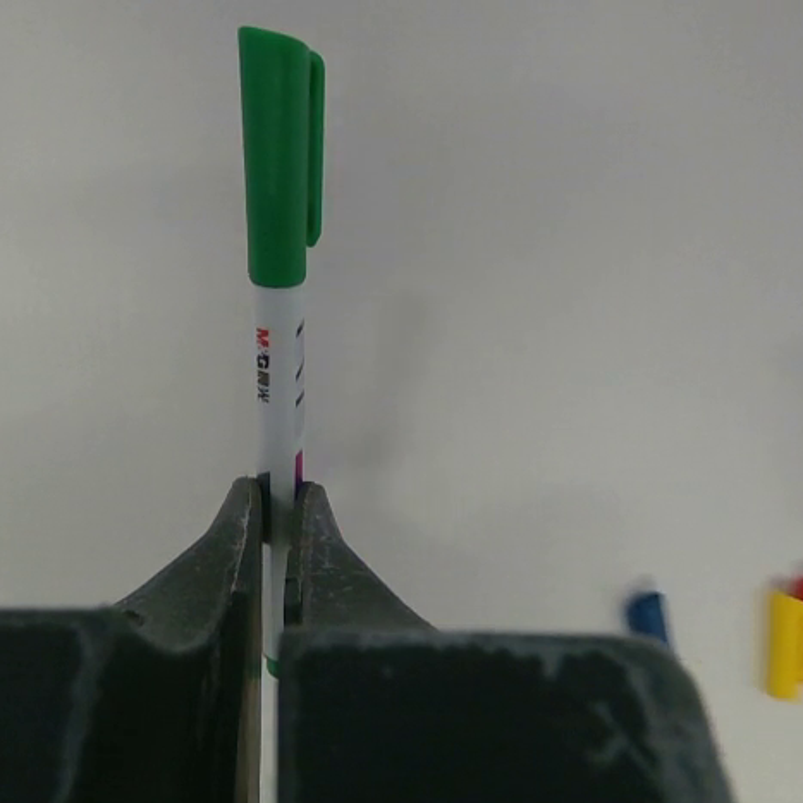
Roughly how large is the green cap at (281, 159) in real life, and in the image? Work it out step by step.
Physical size ≈ 4.0 cm
Endpoints: (281, 35), (281, 286)
Size in pixels = 286 - 35 = 251 px
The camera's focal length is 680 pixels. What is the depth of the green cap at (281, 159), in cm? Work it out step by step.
Distance from the camera = focal length × physical size / size in pixels = 680 × 4.0 / 251 = 10.8 cm
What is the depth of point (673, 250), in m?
0.261
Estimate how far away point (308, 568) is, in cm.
9.5
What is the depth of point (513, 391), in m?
0.241
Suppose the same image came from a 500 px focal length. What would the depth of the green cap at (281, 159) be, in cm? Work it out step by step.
Distance from the camera = focal length × physical size / size in pixels = 500 × 4.0 / 251 = 8.0 cm
